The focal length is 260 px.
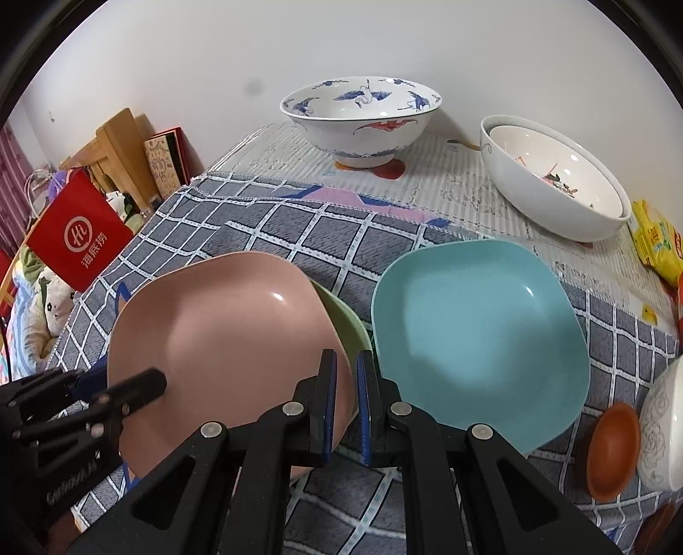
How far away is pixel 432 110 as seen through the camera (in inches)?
7.75

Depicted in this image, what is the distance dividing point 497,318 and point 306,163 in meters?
0.267

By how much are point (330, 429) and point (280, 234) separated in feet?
0.561

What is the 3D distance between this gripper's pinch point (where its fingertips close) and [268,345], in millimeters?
49

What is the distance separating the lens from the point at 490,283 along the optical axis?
0.172m

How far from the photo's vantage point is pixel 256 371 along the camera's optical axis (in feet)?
0.452

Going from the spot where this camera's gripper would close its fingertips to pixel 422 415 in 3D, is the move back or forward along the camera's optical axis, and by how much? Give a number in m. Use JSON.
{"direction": "back", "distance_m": 0.057}

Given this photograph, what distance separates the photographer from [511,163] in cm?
17.0

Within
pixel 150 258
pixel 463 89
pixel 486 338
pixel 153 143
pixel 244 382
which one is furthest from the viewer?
pixel 153 143

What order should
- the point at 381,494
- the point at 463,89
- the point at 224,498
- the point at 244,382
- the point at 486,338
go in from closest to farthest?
1. the point at 224,498
2. the point at 381,494
3. the point at 244,382
4. the point at 486,338
5. the point at 463,89

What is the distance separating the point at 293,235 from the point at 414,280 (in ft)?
0.340

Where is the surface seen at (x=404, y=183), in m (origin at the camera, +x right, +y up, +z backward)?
(0.061, 0.113, -0.257)

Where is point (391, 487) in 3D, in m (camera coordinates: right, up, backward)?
(0.023, -0.103, -0.108)

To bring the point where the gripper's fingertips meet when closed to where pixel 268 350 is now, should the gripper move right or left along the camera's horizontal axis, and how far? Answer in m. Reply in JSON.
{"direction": "left", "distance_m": 0.046}

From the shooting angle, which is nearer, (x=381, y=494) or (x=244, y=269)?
(x=381, y=494)

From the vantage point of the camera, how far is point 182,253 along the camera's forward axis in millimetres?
216

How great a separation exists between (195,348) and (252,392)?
52mm

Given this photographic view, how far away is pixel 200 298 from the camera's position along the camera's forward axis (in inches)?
6.30

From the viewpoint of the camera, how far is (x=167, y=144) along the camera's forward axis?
45.0cm

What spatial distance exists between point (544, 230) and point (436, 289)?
16.1cm

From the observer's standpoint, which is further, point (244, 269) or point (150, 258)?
point (150, 258)

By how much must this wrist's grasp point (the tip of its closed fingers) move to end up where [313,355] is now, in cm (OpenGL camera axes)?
(-1.8, 0.2, -0.5)

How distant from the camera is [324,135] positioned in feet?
0.720

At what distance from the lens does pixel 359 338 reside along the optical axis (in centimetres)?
14.0

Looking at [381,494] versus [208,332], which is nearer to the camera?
[381,494]

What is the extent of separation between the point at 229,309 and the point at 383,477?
13.6 cm

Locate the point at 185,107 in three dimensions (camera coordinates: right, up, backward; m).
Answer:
(-0.370, 0.419, -0.405)
